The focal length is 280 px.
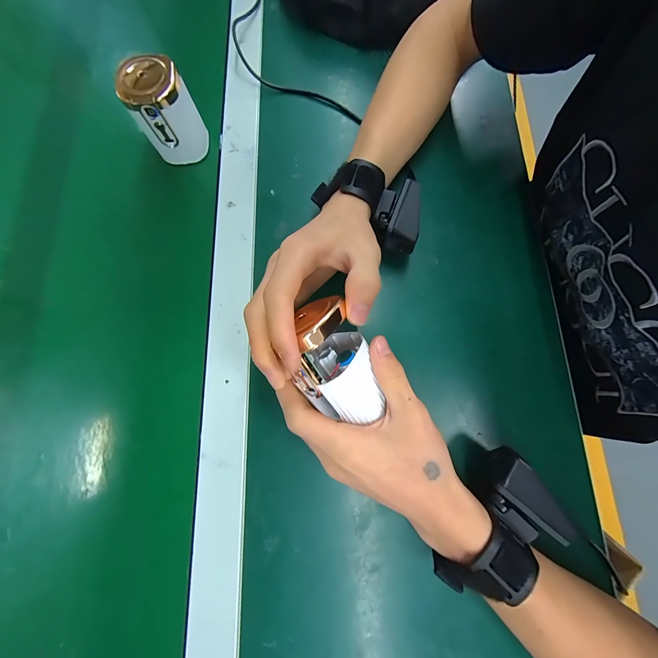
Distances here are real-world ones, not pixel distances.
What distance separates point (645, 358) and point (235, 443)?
32.5cm

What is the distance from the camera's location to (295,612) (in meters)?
0.220

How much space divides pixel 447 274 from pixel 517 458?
17.2 cm

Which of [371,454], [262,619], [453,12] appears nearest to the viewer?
[371,454]

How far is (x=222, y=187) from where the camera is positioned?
29.9 centimetres

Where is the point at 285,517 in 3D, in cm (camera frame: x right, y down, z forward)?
(-3.7, 15.8, 23.3)

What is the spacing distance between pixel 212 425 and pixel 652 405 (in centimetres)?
35.9

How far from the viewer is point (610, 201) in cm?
19.5

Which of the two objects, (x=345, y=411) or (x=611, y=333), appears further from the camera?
(x=611, y=333)

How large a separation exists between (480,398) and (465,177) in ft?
0.801

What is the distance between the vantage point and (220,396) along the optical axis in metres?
0.257

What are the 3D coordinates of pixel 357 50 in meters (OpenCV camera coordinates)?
(0.035, -0.338, 0.337)

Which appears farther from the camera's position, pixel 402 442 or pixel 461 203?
pixel 461 203

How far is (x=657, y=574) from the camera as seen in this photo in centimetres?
44.9

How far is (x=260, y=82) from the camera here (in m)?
0.327

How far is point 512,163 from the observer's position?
1.035 feet

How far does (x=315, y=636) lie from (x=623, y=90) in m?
0.456

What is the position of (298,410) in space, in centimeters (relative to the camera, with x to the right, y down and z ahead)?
(-2.1, 5.5, 18.8)

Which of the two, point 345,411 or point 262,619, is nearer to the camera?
point 345,411

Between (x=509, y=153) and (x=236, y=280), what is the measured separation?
1.096 feet

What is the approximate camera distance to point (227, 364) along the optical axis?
262 mm

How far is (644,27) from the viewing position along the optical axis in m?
0.172

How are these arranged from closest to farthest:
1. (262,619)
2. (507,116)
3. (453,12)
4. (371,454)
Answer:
(371,454) → (262,619) → (453,12) → (507,116)
